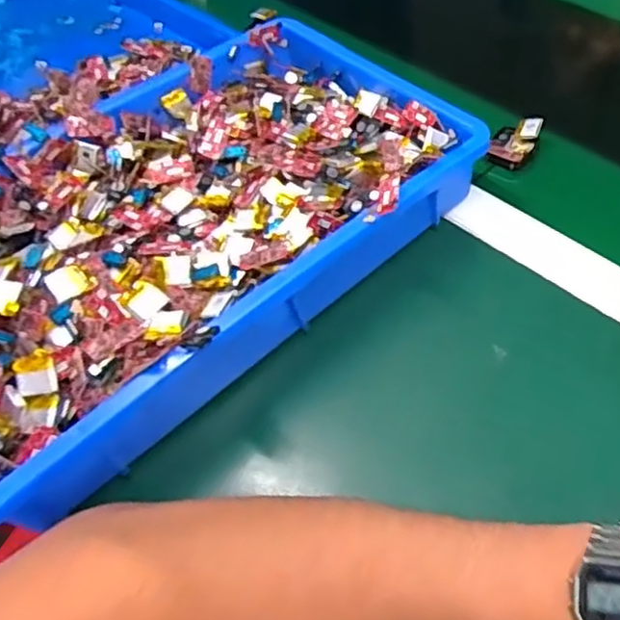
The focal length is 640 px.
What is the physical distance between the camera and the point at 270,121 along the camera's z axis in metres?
0.501

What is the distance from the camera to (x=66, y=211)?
1.594 feet

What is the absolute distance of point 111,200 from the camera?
0.466 metres

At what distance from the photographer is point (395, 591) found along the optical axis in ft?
0.923

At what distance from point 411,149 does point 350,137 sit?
0.048m

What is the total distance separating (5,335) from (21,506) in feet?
0.340

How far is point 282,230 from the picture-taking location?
418mm

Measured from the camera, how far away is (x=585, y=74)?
111.0 centimetres

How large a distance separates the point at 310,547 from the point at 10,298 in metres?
0.233

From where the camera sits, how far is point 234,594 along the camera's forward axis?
285mm

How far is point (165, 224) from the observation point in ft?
1.498

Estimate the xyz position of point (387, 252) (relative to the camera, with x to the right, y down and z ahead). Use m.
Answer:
(0.057, -0.041, 0.441)

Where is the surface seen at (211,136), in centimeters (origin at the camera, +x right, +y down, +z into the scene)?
(-6.3, -12.8, 48.8)

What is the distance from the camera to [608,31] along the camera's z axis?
41.71 inches

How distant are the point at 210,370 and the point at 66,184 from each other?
7.47 inches

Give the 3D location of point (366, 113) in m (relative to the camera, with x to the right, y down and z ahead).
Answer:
(0.045, -0.147, 0.471)

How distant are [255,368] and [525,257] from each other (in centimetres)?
19.8

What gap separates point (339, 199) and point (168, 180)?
0.126 m

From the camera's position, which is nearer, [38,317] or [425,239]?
[38,317]
